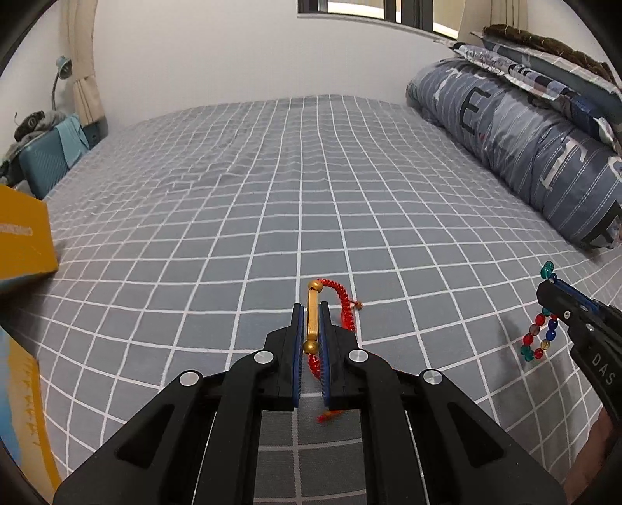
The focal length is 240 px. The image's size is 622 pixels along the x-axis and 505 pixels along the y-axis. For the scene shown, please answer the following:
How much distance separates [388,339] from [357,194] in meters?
0.25

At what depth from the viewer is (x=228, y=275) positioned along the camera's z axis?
226 mm

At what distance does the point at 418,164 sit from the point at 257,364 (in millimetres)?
537

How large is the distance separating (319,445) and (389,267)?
0.18 meters

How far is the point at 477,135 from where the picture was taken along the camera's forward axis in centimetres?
48.3

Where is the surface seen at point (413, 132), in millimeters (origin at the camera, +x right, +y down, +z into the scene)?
(326, -384, 624)

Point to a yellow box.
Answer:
(23,241)

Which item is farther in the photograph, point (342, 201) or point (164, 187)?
point (164, 187)

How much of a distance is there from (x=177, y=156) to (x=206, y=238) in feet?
1.35

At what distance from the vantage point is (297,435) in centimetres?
11.7

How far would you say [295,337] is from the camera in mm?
87

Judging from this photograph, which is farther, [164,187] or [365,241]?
[164,187]

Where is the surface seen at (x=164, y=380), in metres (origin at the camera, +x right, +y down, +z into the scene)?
(-0.108, 0.093, 0.137)

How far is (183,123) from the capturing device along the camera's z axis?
67.4 cm

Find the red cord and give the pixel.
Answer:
(344,303)

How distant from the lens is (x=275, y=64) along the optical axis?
70.1 cm

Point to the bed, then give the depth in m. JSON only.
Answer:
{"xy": [272, 202], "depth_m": 0.336}

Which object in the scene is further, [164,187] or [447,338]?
[164,187]

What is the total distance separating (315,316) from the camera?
115 mm

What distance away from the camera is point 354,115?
26.56 inches

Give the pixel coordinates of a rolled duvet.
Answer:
[544,155]
